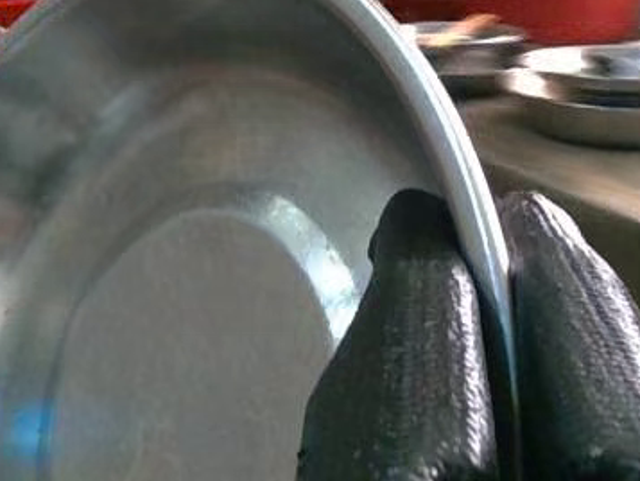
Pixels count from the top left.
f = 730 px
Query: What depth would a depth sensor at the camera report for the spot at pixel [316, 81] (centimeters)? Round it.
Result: 14 centimeters
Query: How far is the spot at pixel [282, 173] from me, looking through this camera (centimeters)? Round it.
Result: 15 centimeters
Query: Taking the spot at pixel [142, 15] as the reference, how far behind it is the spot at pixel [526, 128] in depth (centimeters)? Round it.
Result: 37 centimeters
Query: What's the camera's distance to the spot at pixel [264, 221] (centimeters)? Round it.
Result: 15 centimeters
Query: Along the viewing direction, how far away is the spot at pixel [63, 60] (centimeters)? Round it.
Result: 17 centimeters
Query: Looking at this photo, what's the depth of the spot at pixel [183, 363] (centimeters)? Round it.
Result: 15 centimeters
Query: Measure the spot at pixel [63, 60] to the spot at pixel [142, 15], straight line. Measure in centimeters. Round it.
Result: 3 centimeters
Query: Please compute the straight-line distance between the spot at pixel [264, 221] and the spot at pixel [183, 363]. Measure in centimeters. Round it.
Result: 3 centimeters
